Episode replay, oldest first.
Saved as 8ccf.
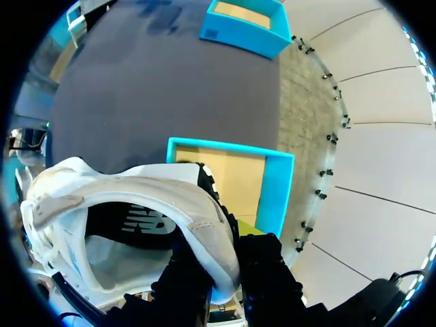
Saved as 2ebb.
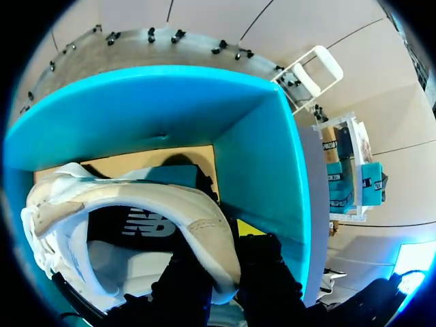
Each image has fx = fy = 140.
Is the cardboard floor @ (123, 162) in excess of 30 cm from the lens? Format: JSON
{"value": false}
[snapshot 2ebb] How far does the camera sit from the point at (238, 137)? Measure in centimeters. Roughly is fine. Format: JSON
{"value_cm": 13}
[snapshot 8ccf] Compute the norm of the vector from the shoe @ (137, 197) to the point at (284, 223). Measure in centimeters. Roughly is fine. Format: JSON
{"value_cm": 178}
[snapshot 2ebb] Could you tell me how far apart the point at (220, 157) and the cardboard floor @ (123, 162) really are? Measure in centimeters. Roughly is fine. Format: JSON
{"value_cm": 13}
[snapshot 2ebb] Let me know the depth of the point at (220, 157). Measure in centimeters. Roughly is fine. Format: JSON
{"value_cm": 18}
